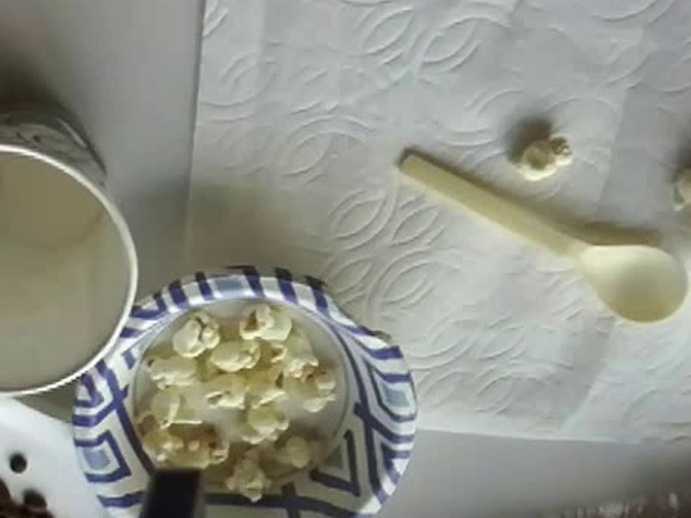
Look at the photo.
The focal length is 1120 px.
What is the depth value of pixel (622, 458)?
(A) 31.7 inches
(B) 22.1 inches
B

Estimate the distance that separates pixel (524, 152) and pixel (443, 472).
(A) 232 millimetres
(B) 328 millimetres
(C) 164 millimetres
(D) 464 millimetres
C

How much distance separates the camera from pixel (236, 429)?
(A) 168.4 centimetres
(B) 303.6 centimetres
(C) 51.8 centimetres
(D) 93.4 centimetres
C

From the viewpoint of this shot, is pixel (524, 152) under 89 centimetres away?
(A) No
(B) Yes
B

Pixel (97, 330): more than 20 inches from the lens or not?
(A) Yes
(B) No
B

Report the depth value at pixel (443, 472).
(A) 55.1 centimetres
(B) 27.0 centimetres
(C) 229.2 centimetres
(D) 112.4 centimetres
A

